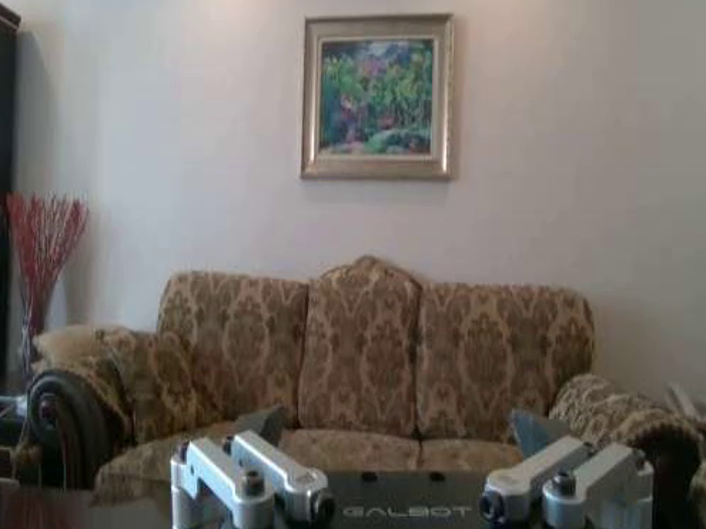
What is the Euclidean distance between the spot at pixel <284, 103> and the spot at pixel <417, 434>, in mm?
Approx. 1473 millimetres.

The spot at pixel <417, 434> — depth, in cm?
Approx. 197.9 centimetres.

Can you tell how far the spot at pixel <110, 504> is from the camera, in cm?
Approx. 111.9 centimetres.

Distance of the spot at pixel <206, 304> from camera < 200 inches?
Yes.

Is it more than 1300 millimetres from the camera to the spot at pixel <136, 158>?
Yes.

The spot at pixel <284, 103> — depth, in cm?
Approx. 252.9 centimetres.

